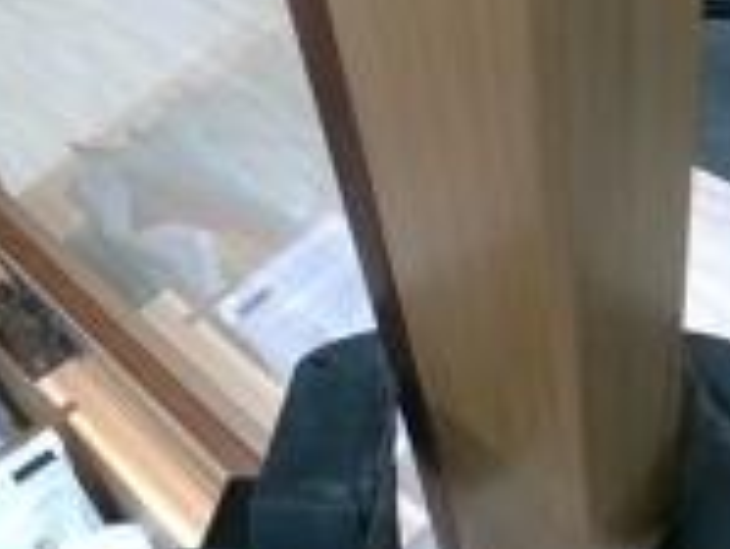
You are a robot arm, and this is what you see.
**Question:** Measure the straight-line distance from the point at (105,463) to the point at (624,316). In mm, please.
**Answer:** 182

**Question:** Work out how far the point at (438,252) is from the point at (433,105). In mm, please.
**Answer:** 13

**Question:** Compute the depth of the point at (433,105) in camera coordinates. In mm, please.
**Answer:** 68

